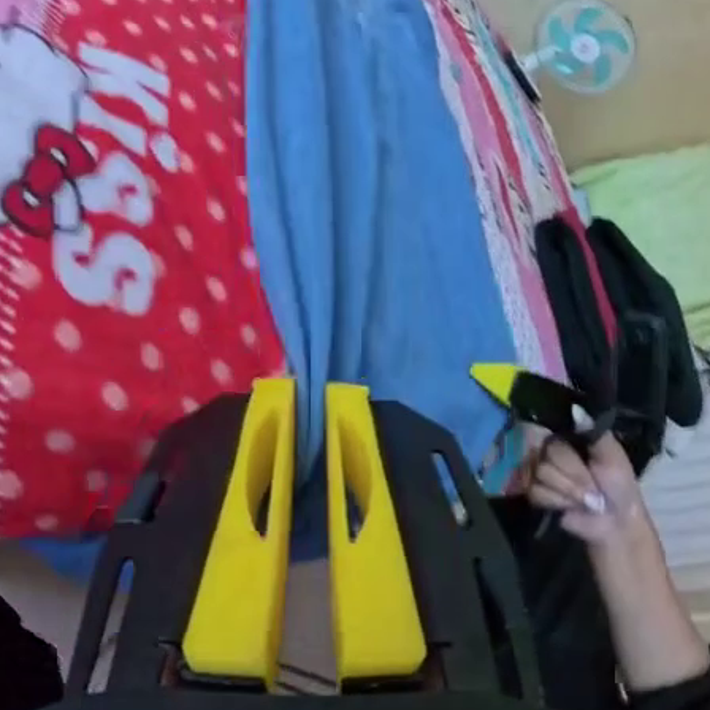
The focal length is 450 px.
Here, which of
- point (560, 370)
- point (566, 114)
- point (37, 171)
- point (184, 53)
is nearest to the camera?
point (37, 171)

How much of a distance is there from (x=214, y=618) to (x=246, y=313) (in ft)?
0.41

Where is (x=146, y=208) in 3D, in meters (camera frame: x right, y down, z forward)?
(-0.071, -0.052, 0.141)

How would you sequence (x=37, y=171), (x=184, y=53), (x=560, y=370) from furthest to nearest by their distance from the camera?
(x=560, y=370) > (x=184, y=53) > (x=37, y=171)

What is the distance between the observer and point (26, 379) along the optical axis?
0.11 m

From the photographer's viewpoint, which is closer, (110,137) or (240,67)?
(110,137)

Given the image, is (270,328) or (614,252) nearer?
(270,328)

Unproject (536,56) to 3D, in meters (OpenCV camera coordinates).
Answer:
(0.666, -1.083, 1.370)

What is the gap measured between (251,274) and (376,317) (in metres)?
0.09

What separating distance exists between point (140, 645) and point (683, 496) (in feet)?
9.34

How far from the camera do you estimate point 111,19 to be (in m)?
0.15

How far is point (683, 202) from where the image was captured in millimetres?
1866

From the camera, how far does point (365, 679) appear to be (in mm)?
57

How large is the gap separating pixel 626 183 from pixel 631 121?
33.7 centimetres

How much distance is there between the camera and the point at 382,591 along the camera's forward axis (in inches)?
2.72

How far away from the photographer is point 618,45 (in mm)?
1193

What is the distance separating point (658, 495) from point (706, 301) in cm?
109.1

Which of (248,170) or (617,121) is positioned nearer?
(248,170)

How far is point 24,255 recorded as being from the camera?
0.11 meters

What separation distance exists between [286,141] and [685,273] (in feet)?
7.60

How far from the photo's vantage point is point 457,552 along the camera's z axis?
7.7 cm

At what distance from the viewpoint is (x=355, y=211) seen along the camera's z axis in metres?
0.24

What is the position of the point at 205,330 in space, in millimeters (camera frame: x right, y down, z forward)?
(-53, -9, 156)
